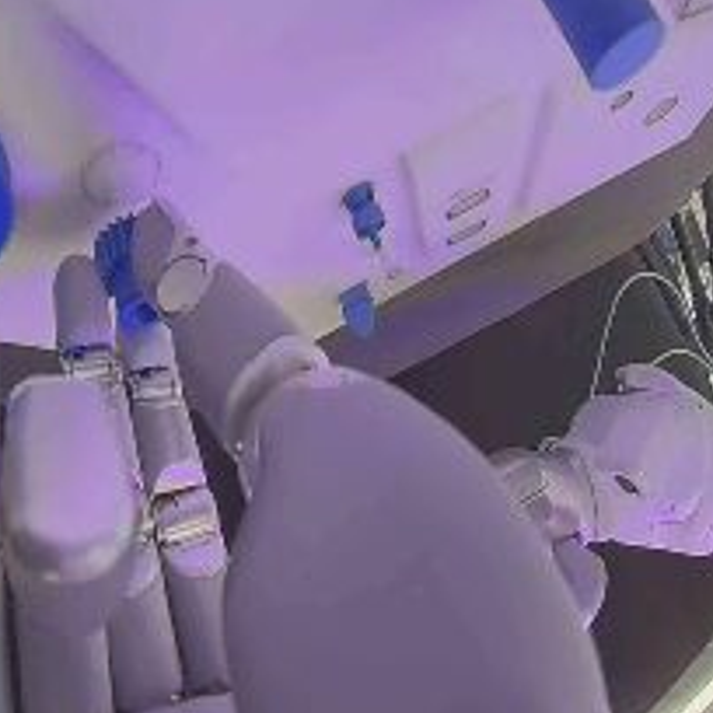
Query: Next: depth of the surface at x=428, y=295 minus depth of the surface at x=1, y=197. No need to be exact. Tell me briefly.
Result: The surface at x=428, y=295 is farther from the camera than the surface at x=1, y=197 by 322 millimeters.
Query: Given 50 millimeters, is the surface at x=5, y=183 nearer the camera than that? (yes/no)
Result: no
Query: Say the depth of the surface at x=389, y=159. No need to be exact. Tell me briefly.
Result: Along the camera's viewing axis, the surface at x=389, y=159 is 186 millimeters out.
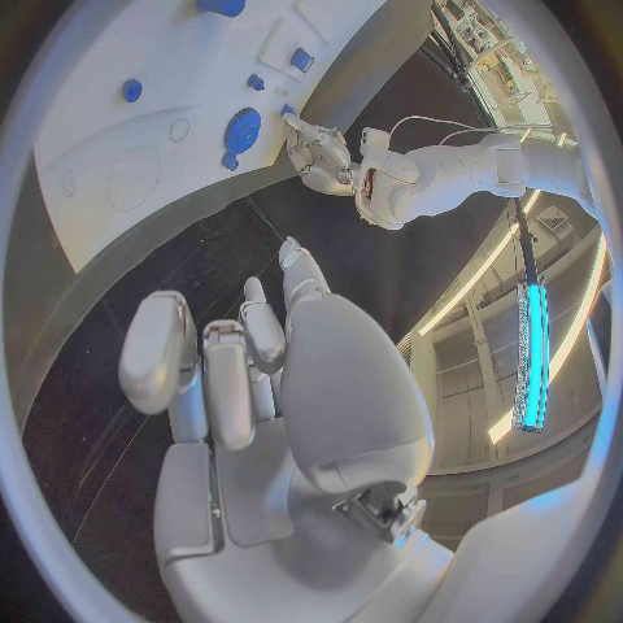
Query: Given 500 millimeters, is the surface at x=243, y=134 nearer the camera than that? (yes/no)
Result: yes
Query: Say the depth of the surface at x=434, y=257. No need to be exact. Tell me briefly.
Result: Along the camera's viewing axis, the surface at x=434, y=257 is 957 millimeters out.
